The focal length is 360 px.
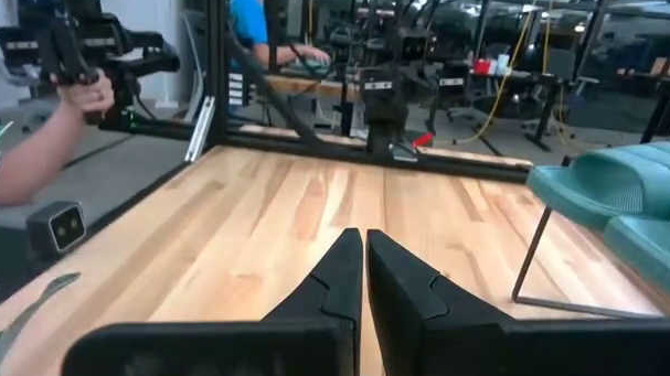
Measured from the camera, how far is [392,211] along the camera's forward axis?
23.64 inches

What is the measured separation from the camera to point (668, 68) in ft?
10.504

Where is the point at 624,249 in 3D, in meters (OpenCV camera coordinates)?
(0.175, 0.037, 0.215)

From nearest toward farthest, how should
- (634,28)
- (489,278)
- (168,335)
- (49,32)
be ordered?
(168,335) < (489,278) < (49,32) < (634,28)

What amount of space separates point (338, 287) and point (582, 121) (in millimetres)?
5257

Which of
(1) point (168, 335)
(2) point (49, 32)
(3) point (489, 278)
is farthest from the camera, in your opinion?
(2) point (49, 32)

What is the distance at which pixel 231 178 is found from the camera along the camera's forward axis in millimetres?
659

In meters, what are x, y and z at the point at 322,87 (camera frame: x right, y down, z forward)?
(-0.060, -0.506, 1.805)

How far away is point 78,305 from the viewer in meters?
0.352

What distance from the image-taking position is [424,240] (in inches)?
20.70

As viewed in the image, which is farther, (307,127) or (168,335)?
(307,127)

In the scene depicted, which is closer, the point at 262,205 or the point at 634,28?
the point at 262,205

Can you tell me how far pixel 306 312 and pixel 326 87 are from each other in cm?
181.6

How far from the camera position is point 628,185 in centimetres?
26.5

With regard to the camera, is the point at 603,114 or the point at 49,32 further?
the point at 603,114

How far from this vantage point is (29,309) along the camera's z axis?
0.333m

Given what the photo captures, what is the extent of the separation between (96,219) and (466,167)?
0.695m

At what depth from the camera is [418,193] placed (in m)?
0.679

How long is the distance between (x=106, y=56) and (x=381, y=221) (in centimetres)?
69.0

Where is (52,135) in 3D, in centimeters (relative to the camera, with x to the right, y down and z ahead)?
(-59.4, -11.2, 75.3)

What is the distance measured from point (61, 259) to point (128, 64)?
1.871 ft

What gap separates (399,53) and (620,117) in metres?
4.814

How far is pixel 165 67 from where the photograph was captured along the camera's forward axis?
0.938 m
